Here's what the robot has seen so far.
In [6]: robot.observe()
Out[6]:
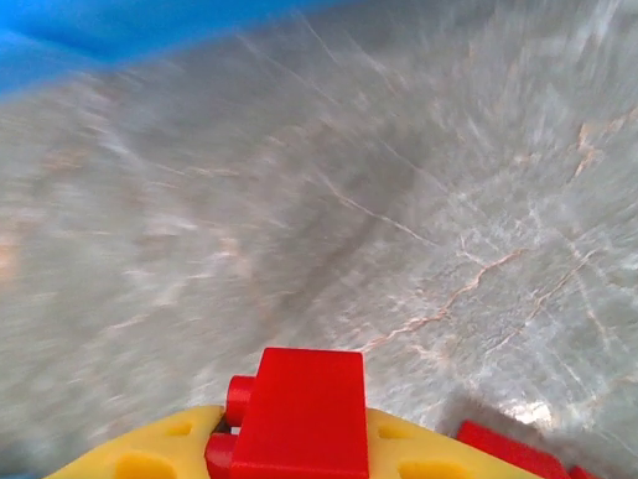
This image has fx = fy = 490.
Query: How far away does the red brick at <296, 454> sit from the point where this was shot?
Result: Roughly 63 mm.
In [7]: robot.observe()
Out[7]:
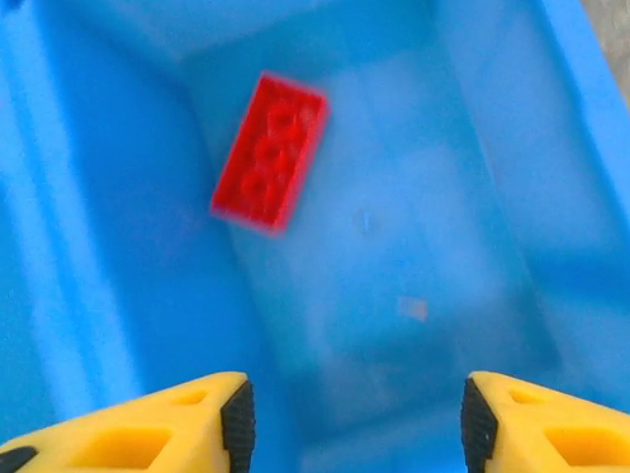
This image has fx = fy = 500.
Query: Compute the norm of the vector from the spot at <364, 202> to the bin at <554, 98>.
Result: Roughly 115 mm.
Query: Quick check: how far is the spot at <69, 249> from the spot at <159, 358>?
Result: Roughly 39 mm.
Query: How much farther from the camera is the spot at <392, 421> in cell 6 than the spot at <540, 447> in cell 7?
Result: 22 mm.
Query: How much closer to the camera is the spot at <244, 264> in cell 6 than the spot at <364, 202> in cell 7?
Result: 81 mm.
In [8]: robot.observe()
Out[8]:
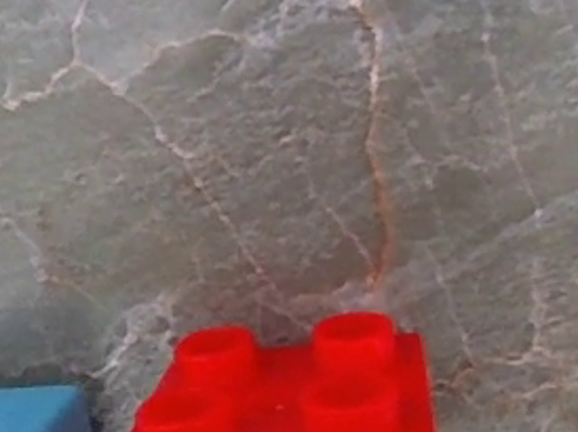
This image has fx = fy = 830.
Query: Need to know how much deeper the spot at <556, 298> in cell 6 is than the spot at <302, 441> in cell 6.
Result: Roughly 82 mm.
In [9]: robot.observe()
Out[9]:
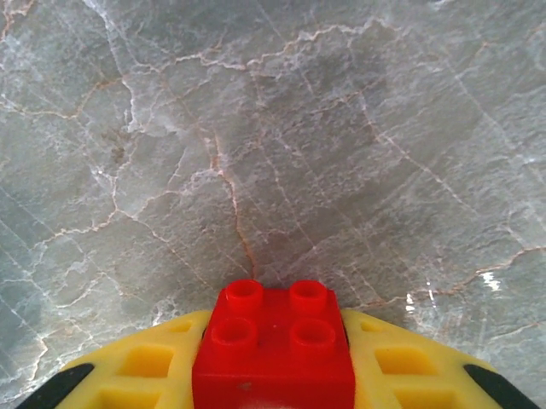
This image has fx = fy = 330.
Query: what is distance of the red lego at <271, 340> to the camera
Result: Roughly 72 mm.
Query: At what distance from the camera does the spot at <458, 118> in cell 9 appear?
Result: Roughly 76 mm.
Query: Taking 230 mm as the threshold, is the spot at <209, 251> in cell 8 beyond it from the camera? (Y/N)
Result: N.
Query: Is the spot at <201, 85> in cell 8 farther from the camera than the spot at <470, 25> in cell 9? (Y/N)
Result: Y.
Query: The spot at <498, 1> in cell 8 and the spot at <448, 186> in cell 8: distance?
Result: Roughly 21 mm.
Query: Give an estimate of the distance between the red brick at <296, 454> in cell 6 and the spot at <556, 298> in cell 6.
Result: Roughly 112 mm.
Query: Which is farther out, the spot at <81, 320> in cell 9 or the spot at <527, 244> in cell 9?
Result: The spot at <81, 320> in cell 9.
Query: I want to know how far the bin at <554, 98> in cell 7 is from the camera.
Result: Roughly 132 mm.
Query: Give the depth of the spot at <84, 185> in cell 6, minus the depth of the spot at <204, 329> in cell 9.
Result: 78 mm.
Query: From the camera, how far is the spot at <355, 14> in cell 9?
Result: Roughly 73 mm.
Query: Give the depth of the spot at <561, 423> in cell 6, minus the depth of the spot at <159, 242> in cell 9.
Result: 58 mm.
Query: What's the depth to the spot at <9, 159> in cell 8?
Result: Roughly 99 mm.
